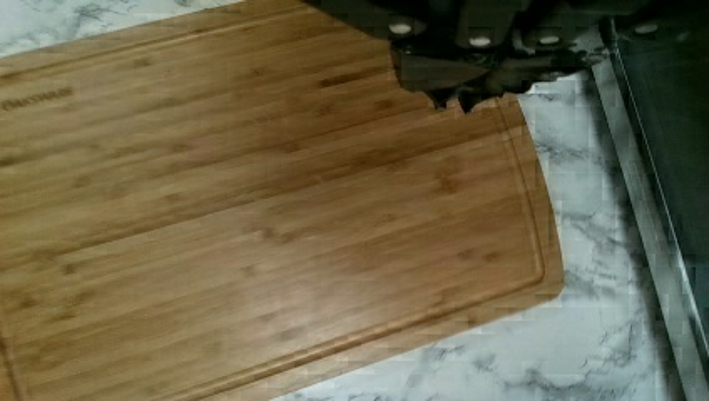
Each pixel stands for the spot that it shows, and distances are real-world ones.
Measure the spot at pixel (567, 309) to the spot at pixel (385, 338), straight line. approx. 15.0 cm
The spot at pixel (427, 324) is how far from the camera? approx. 38.2 cm
Depth of the spot at pixel (567, 309) from the viewer? approx. 40.9 cm
How far is the spot at pixel (383, 326) from me, looking through this camera? approx. 37.7 cm
